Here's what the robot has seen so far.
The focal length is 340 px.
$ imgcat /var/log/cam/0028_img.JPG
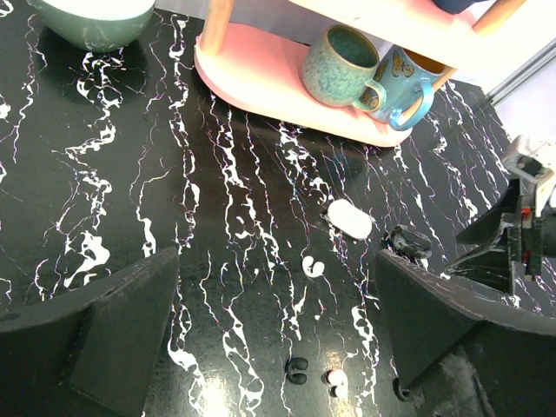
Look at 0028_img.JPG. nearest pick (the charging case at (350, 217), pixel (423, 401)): pixel (423, 401)
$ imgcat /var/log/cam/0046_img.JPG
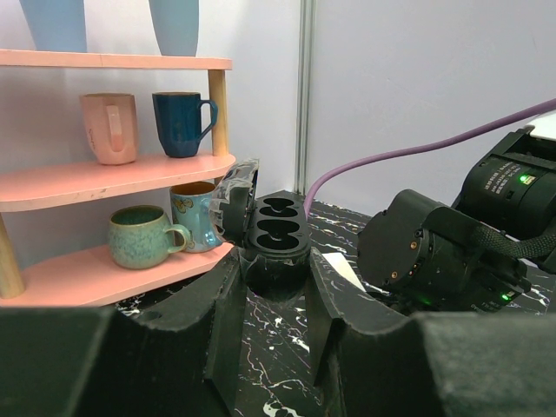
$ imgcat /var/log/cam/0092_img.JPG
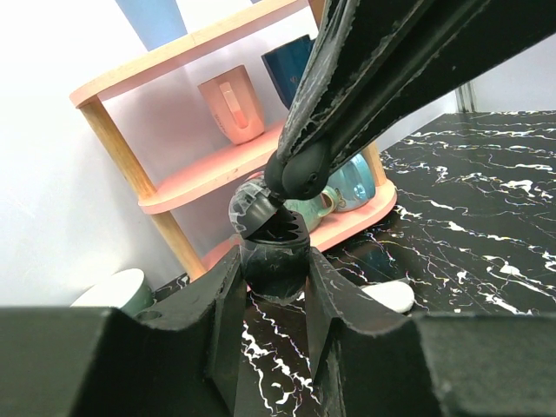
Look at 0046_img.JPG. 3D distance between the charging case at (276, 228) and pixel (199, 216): 480 mm
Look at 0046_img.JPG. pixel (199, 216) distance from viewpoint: 593 mm
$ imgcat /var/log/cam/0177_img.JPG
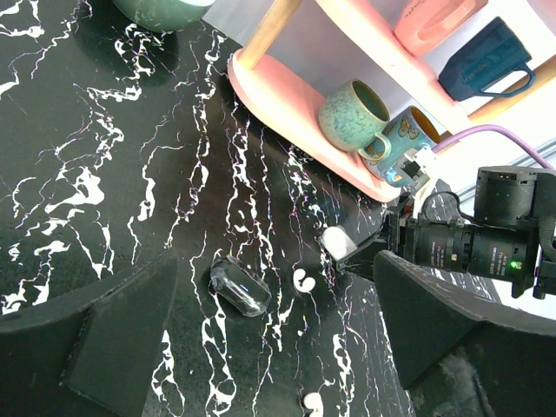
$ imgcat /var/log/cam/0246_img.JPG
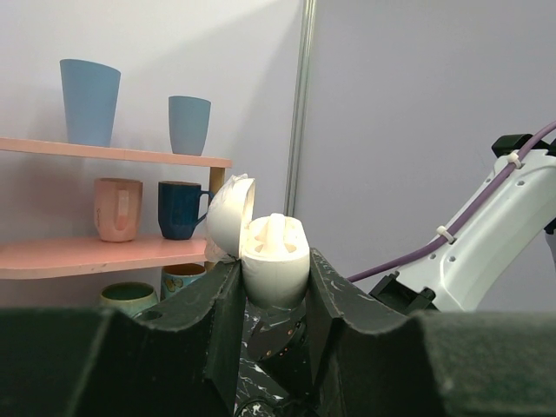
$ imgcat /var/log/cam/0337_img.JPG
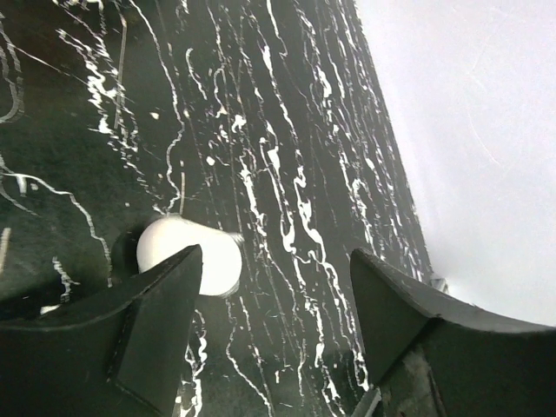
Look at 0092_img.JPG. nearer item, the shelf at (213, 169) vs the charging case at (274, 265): the charging case
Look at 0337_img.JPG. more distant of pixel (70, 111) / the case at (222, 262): the case at (222, 262)
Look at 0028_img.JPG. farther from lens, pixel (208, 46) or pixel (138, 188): pixel (208, 46)
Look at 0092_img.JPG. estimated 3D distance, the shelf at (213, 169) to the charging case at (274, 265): 405 mm
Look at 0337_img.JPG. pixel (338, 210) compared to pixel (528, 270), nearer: pixel (338, 210)
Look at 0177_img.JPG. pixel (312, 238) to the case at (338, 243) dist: 36 mm
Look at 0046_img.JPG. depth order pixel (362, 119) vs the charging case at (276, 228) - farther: pixel (362, 119)
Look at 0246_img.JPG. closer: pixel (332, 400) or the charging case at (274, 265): pixel (332, 400)
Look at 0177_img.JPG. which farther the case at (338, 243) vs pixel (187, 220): the case at (338, 243)
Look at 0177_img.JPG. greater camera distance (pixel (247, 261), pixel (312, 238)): pixel (312, 238)
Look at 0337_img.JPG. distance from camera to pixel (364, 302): 127 mm
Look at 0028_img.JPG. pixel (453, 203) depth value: 601 mm
